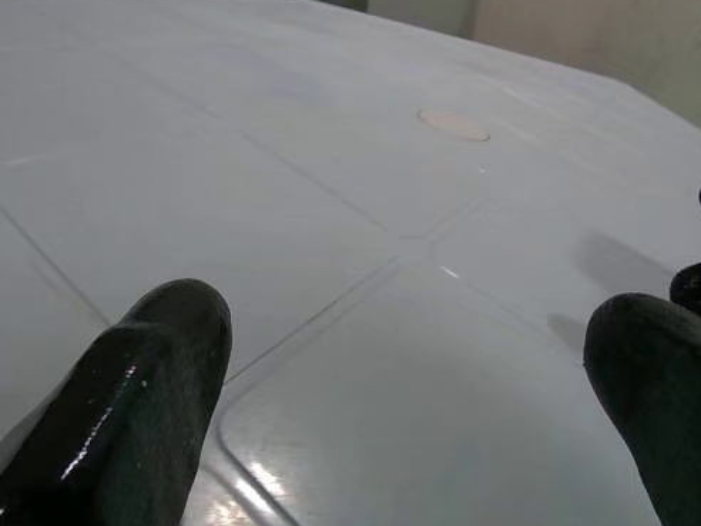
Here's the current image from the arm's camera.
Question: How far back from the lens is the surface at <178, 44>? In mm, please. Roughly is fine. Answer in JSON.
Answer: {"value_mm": 362}

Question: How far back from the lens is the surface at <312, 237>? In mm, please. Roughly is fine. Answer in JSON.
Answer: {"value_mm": 196}

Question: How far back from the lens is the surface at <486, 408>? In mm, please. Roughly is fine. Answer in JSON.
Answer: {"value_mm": 143}

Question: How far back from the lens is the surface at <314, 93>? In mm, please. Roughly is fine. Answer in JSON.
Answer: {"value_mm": 345}

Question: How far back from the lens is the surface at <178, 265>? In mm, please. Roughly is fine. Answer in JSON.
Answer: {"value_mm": 163}

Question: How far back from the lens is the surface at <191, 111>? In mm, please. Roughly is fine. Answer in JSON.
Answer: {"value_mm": 268}

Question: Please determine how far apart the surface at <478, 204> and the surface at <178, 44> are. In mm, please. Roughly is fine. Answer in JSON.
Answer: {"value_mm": 222}

